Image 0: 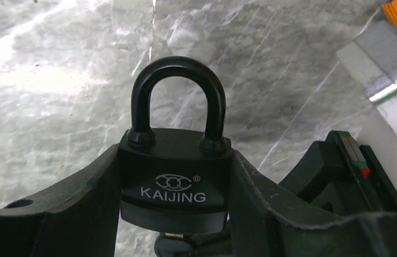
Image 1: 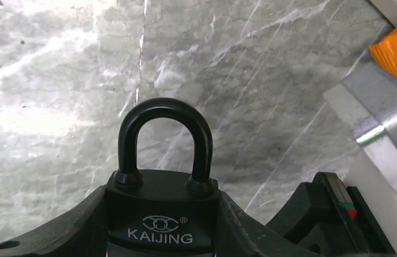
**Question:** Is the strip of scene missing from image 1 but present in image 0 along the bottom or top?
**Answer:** Bottom

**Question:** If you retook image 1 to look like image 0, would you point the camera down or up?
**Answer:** Down

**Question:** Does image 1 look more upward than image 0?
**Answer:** Yes

